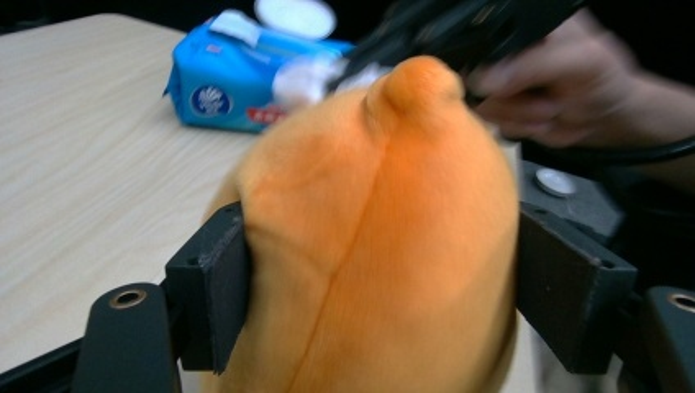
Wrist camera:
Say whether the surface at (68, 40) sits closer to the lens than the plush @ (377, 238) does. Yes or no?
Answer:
no
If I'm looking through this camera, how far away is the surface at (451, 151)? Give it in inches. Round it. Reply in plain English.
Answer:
The surface at (451, 151) lies at roughly 3 in from the camera.
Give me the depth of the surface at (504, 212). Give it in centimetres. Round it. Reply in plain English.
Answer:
The depth of the surface at (504, 212) is 8 cm.
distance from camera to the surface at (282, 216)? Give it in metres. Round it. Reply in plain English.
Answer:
The surface at (282, 216) appears at a camera distance of 0.08 m.
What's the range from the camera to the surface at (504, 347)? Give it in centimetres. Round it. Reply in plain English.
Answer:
Relative to the camera, the surface at (504, 347) sits at a depth of 8 cm.
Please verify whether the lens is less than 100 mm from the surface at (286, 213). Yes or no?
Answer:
yes
